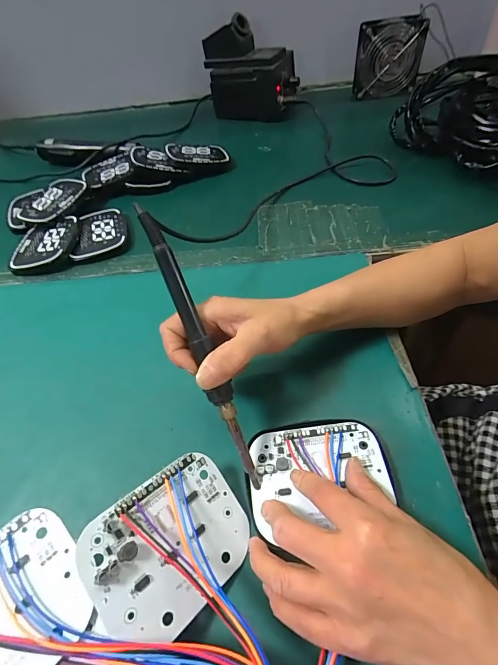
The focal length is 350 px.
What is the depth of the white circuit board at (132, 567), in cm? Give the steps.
Edges: (97, 623), (247, 516)
Actual size ≈ 12.0 cm
Size in the image = √((247 - 97)² + (623 - 516)²) = 184 px
Distance = focal length · actual size / size in the image = 350 · 12.0 / 184 = 22.8 cm
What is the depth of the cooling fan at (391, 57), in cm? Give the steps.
Edges: (391, 18), (391, 96)
Actual size ≈ 15.3 cm
Size in the image = 96 - 18 = 78 px
Distance = focal length · actual size / size in the image = 350 · 15.3 / 78 = 68.7 cm
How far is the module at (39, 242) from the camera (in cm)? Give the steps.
Edges: (10, 258), (78, 238)
Actual size ≈ 9.8 cm
Size in the image = √((78 - 10)² + (258 - 238)²) = 71 px
Distance = focal length · actual size / size in the image = 350 · 9.8 / 71 = 48.3 cm
